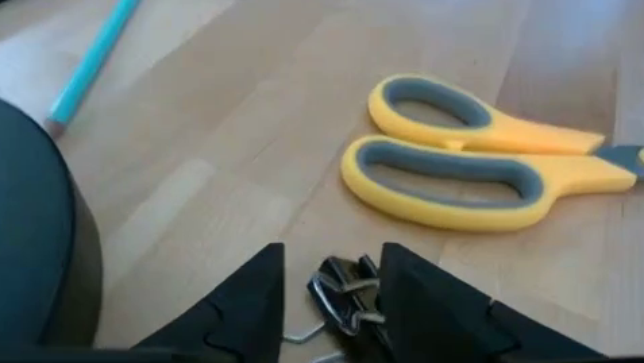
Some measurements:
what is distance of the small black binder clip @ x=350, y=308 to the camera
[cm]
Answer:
Approx. 12.2 cm
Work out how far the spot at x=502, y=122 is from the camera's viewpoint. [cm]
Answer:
Approx. 17.9 cm
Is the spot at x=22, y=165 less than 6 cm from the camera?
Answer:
No
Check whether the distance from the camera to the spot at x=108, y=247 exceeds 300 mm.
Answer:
No
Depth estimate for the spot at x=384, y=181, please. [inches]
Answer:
Approx. 6.1 in
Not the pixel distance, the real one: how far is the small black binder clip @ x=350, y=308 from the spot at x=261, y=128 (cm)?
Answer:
Approx. 8.2 cm
